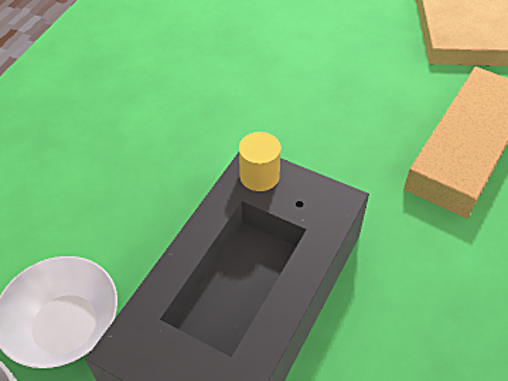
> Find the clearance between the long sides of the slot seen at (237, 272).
5 centimeters
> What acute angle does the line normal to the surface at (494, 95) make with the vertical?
0°
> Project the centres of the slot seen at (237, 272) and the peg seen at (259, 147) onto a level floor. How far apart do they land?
9 centimeters
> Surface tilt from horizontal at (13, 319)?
50°
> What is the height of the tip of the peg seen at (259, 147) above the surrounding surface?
3 centimeters
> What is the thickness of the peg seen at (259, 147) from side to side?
3 centimeters
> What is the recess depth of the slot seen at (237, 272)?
3 centimeters
